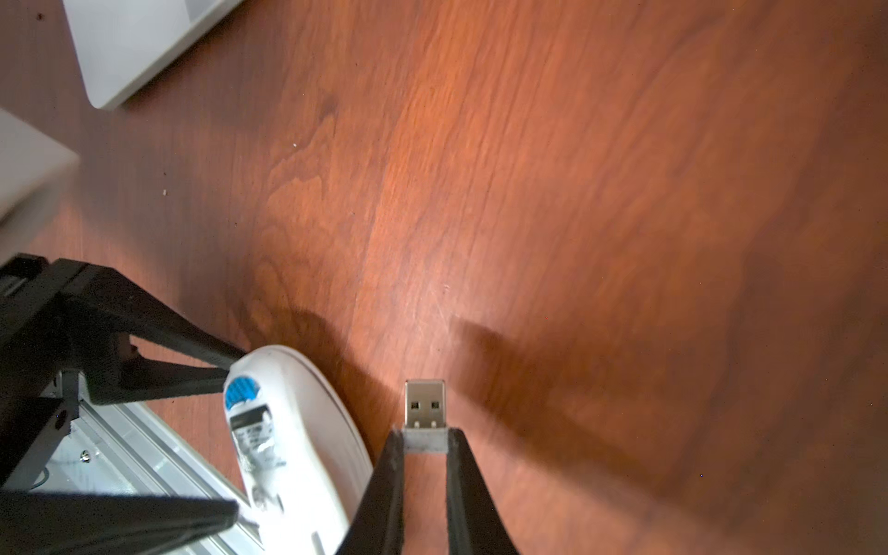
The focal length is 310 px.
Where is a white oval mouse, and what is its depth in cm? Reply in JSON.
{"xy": [306, 469], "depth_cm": 11.0}
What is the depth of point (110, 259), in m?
0.208
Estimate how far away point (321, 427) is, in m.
0.116
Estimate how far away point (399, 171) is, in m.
0.117
